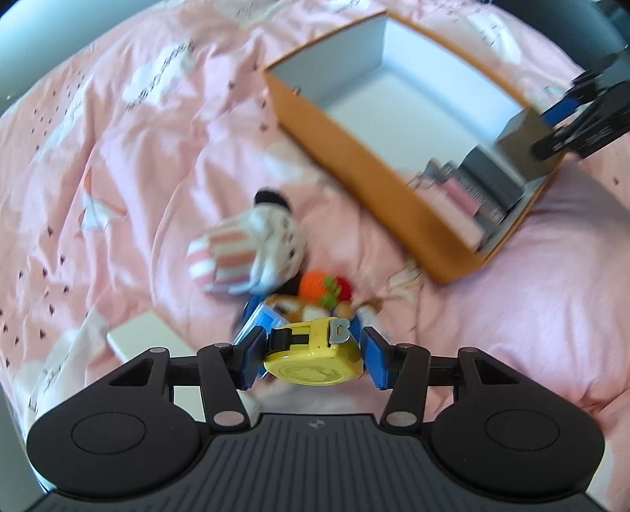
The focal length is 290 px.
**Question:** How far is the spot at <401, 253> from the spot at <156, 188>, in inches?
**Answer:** Looks like 11.8 inches.

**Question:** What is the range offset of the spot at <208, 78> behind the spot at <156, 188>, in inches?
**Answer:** 3.7 inches, approximately.

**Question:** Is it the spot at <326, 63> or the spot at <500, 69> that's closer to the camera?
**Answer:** It's the spot at <326, 63>.

